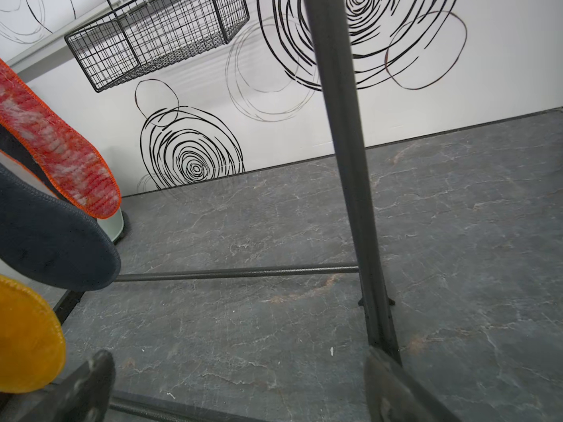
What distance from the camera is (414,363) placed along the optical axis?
0.292 m

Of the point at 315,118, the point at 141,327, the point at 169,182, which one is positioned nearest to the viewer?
the point at 141,327

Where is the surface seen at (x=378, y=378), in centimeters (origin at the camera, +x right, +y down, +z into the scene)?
(3.0, 5.0, 9.3)

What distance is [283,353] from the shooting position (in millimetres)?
329

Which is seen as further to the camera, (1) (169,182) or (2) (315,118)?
(1) (169,182)

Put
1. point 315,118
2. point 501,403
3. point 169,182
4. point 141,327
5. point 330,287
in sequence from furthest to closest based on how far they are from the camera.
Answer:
1. point 169,182
2. point 315,118
3. point 141,327
4. point 330,287
5. point 501,403

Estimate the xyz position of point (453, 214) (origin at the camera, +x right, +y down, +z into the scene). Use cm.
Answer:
(23.0, 0.4, 40.8)

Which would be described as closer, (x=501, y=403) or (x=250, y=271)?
(x=501, y=403)

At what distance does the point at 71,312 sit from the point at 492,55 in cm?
88.9

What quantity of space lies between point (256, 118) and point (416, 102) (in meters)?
0.325

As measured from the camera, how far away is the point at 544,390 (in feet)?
0.853

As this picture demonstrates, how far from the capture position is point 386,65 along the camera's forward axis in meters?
0.538

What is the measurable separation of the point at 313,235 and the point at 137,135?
57.2 centimetres

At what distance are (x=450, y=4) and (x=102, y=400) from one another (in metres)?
0.633

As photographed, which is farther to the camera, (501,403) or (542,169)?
(542,169)

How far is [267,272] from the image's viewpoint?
41.2cm

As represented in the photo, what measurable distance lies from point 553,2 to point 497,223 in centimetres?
34.2

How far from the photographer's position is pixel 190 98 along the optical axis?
0.619 m

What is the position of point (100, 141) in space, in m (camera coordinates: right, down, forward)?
(-0.546, -0.194, 0.725)

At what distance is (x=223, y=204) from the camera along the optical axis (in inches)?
23.48

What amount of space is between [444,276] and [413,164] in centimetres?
21.8

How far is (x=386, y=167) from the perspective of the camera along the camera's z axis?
51.9 cm

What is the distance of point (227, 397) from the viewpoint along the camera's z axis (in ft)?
1.006
